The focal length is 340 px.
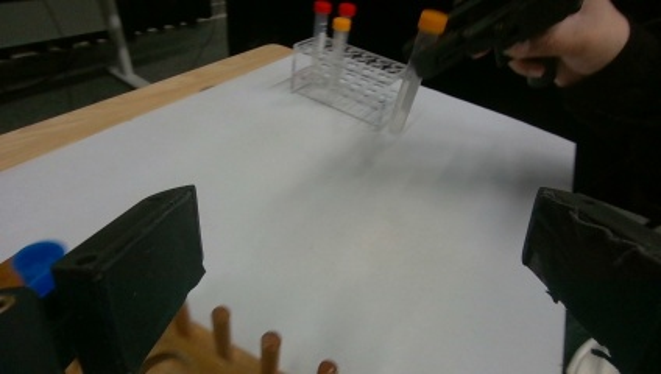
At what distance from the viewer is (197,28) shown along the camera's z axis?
92.52 inches

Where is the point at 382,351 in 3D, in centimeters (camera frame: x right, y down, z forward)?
(3.8, 11.9, 24.4)

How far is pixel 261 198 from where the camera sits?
0.343m

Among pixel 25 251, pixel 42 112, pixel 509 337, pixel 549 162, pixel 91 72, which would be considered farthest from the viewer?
pixel 91 72

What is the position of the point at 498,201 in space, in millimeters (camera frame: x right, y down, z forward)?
(194, 16, 391)

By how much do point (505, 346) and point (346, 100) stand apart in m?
0.367

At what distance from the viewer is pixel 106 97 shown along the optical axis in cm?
155.3

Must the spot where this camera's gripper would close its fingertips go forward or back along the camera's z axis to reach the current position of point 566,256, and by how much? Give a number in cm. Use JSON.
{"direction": "back", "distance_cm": 4.0}

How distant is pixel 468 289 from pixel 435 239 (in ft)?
0.186

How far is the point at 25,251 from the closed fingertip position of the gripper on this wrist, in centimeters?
13.2

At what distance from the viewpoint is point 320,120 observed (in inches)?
18.63

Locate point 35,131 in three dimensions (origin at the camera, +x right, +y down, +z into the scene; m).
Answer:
(-0.354, -0.067, 0.403)

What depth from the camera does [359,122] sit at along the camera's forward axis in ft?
1.593

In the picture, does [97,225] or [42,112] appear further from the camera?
[42,112]

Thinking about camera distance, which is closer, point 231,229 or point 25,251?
point 25,251

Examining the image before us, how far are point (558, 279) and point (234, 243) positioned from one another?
0.858 feet

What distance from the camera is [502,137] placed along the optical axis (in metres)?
0.507

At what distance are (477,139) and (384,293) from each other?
1.032ft

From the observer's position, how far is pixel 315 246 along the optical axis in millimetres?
307

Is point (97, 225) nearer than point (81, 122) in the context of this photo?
Yes

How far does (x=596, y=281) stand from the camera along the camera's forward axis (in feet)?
0.219

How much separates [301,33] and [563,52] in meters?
1.090

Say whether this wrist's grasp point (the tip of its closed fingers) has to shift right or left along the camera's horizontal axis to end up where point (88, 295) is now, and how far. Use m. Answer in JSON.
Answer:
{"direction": "left", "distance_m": 0.049}

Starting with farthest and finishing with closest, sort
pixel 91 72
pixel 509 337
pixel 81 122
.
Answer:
pixel 91 72, pixel 81 122, pixel 509 337

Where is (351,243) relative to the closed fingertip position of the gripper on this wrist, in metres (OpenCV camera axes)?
(0.010, 0.045, 0.201)

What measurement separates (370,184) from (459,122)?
23.3 centimetres

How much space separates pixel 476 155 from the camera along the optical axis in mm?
460
